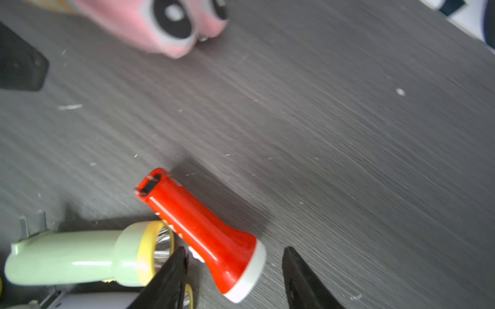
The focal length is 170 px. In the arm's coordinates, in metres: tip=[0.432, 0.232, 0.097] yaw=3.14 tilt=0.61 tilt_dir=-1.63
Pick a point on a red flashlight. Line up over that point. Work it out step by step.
Red flashlight: at (198, 222)
Where the gripper would land: (237, 234)
Gap right in the picture ≈ -0.029 m
Gap up in the picture ≈ 0.009 m
Picture right, in the arm's axes = (cos(yaw), sin(yaw)) = (cos(3.14), sin(3.14)) = (-1.000, 0.002)
Picture up, in the arm's axes = (-sin(yaw), cos(yaw)) = (-0.002, -1.000)
Move = gap right × picture right + gap up × picture up = -0.029 × (-1.000, 0.002) + 0.009 × (-0.002, -1.000) = (0.029, -0.009) m
New position = tip + move = (0.432, 0.232) + (0.029, -0.009) = (0.461, 0.223) m
Length of the move = √(0.029² + (-0.009)²) = 0.030 m
Lined up before the move (within 0.02 m)? 0.030 ≥ 0.02, so no
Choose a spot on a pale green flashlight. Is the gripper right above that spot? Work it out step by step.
Pale green flashlight: at (75, 257)
Where the gripper would land: (237, 234)
Gap right in the picture ≈ -0.128 m
Gap up in the picture ≈ -0.018 m
Picture right, in the arm's axes = (cos(yaw), sin(yaw)) = (cos(3.14), sin(3.14)) = (-1.000, 0.002)
Picture up, in the arm's axes = (-sin(yaw), cos(yaw)) = (-0.002, -1.000)
Move = gap right × picture right + gap up × picture up = -0.128 × (-1.000, 0.002) + (-0.018) × (-0.002, -1.000) = (0.128, 0.018) m
New position = tip + move = (0.432, 0.232) + (0.128, 0.018) = (0.560, 0.250) m
Length of the move = √(0.128² + 0.018²) = 0.129 m
Lined up (within 0.02 m)? 0.129 ≥ 0.02, so no
